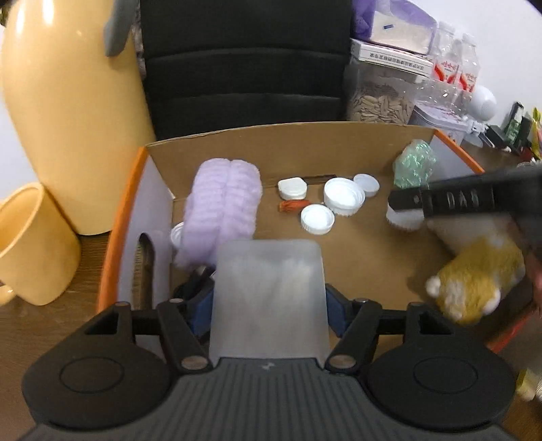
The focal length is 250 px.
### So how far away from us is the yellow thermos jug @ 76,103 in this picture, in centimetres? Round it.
Around 13 cm.

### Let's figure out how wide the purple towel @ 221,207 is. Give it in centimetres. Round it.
About 5 cm.

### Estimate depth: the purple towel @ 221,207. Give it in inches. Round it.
Around 7 in.

